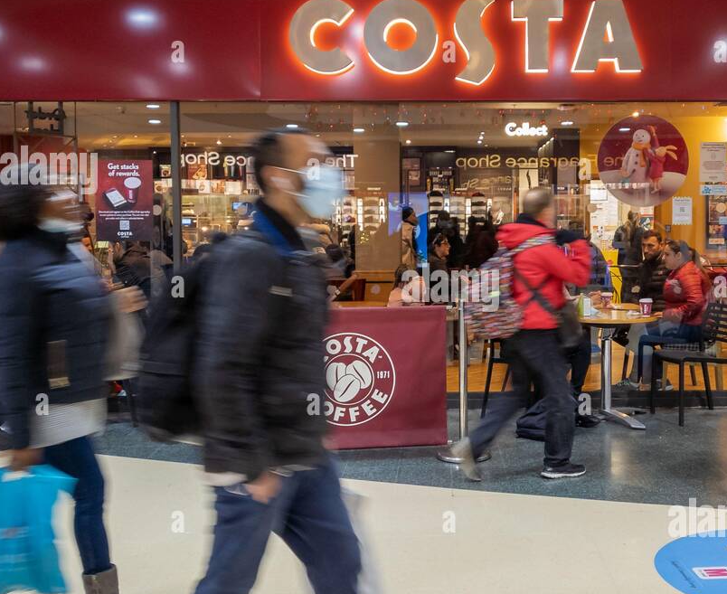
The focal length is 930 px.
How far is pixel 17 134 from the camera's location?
7.92m

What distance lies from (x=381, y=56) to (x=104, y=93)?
7.38ft

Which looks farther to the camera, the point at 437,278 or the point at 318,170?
the point at 437,278

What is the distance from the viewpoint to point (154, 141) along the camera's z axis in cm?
787

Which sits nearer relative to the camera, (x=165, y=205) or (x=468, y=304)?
(x=468, y=304)

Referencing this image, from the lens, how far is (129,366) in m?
3.53

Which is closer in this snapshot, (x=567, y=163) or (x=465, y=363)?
(x=465, y=363)

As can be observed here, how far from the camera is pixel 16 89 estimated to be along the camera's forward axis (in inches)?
308

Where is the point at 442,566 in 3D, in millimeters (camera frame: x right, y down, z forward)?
(346, 1179, 4009)

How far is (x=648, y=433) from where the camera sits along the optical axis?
658 centimetres

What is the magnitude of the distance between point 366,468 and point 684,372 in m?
3.69

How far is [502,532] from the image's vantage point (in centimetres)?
444

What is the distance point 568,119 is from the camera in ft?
25.2

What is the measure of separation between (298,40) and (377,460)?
3.61 metres

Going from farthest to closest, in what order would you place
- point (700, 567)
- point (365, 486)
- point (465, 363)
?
1. point (465, 363)
2. point (365, 486)
3. point (700, 567)

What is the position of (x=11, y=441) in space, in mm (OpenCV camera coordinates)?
(-1090, 452, 2990)

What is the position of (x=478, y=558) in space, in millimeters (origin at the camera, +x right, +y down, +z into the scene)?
(515, 1170, 4091)

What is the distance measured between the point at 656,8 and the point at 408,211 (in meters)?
2.61

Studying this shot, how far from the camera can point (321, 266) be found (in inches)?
94.2

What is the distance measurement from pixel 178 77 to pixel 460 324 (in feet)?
10.9

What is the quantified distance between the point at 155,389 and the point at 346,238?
5816 mm

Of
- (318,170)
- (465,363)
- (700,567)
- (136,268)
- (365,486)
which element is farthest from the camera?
(136,268)

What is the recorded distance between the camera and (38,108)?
789 cm
